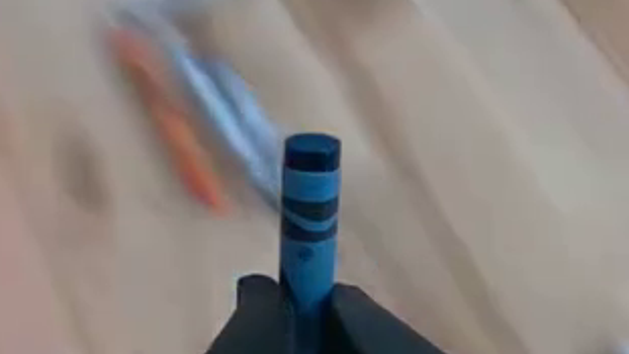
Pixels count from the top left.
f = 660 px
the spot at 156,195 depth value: 26.2 centimeters
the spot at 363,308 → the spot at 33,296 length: 21.0 centimeters
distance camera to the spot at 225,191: 25.8 centimeters
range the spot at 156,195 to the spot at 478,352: 13.6 centimeters
